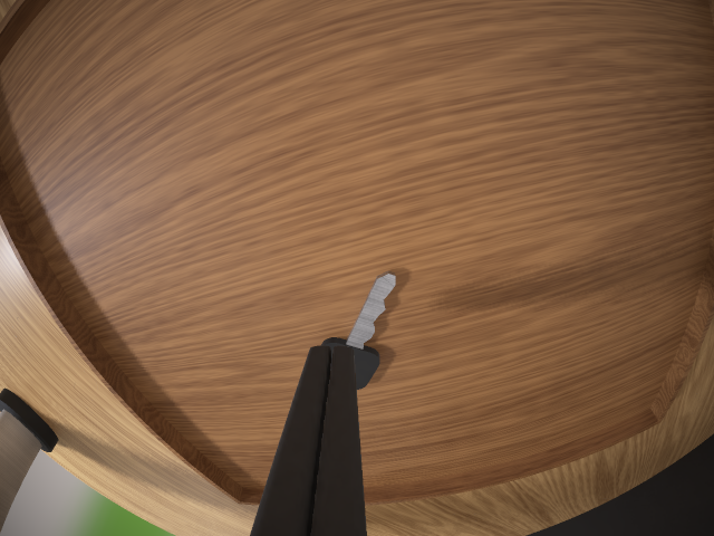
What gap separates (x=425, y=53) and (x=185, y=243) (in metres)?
0.091

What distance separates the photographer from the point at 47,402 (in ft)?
0.611

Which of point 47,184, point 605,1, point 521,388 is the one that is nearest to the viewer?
point 605,1

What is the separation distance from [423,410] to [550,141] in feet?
0.384

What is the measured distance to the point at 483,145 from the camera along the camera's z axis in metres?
0.081

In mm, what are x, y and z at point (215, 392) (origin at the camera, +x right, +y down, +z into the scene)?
(-65, 58, 137)

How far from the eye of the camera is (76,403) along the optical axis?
0.570 feet

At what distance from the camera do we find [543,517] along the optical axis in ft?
0.835

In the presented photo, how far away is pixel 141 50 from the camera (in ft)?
0.222

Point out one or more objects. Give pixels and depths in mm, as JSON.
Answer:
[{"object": "key", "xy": [366, 329], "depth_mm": 110}, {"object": "tray", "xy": [353, 168], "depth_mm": 86}]

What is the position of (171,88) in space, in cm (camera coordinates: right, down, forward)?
(-5.3, -5.1, 7.4)

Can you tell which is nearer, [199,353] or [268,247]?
[268,247]

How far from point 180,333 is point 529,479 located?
24.9 centimetres

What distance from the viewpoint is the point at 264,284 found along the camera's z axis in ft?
0.346

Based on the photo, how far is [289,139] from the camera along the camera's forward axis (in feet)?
0.270

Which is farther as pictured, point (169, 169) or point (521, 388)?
point (521, 388)

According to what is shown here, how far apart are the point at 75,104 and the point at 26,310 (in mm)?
144

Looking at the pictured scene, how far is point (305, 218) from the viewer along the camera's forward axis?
3.68 inches
